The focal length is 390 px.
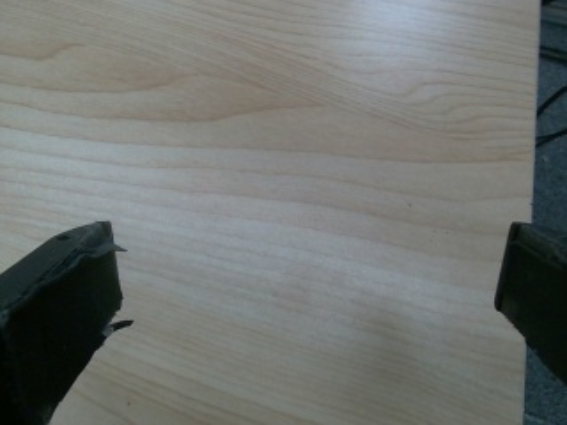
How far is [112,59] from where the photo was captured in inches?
6.38

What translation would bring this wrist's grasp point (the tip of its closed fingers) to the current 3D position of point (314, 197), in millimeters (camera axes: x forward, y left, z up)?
(30, -5, 12)

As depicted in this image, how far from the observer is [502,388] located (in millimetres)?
122

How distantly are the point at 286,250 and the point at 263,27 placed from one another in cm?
10.4

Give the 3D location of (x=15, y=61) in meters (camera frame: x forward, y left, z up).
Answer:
(0.159, 0.114, 0.064)

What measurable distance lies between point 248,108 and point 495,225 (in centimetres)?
10.4

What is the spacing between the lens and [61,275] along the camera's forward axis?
0.216ft

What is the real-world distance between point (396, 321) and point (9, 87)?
17.5cm

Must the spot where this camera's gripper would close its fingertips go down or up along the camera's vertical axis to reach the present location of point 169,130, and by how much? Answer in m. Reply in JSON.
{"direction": "up", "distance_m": 0.039}

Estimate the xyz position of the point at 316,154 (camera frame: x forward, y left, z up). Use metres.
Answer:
(0.149, -0.013, 0.022)

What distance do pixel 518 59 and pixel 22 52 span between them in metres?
0.217

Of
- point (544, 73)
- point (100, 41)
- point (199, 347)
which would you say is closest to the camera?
point (199, 347)

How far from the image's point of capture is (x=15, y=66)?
158mm

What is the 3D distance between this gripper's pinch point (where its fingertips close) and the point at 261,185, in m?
0.038

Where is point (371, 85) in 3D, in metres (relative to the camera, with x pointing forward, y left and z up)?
(0.163, -0.037, 0.054)

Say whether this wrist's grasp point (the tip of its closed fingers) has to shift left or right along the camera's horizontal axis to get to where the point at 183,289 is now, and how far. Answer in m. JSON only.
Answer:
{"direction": "left", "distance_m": 0.040}

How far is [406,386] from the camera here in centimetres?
12.0

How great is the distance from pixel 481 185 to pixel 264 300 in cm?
9.3

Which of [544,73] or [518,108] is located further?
[544,73]

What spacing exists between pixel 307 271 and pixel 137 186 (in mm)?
69

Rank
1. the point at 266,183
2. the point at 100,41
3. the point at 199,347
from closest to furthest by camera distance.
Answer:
the point at 199,347
the point at 266,183
the point at 100,41

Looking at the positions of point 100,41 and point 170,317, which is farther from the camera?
point 100,41

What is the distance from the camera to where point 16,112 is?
0.492 feet

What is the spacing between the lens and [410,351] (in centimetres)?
12.4

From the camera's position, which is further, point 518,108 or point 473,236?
point 518,108

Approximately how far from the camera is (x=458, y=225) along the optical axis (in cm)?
14.1

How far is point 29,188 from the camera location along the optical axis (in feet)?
0.453
